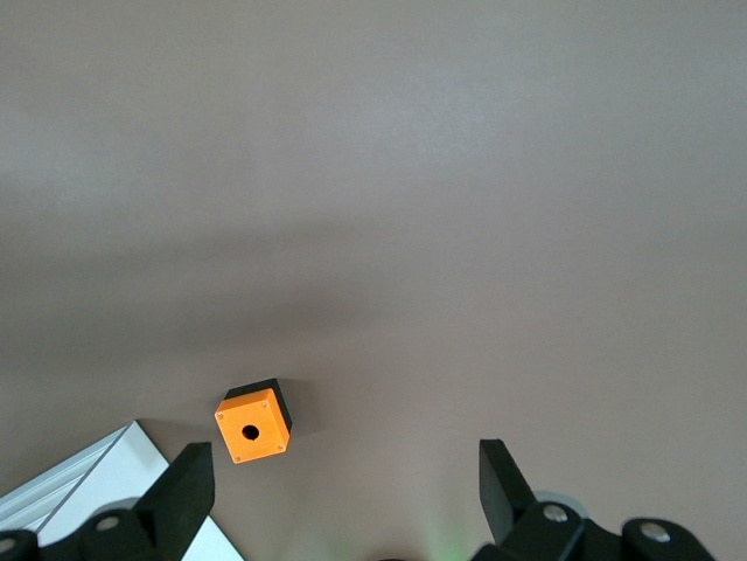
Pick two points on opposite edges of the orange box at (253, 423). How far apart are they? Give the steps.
Real size: about 9.6 cm
Edges: (244, 385), (262, 455)
Size in the image = sqrt((262 - 244)^2 + (455 - 385)^2) = 72 px
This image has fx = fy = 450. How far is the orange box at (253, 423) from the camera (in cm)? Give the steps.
Distance from the camera = focal length * real size / size in the image = 450 * 9.6 / 72 = 60.0 cm
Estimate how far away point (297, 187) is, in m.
0.563
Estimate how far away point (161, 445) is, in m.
0.646
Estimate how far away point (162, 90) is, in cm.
53.2
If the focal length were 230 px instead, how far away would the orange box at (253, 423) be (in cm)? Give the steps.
Distance from the camera = focal length * real size / size in the image = 230 * 9.6 / 72 = 30.7 cm
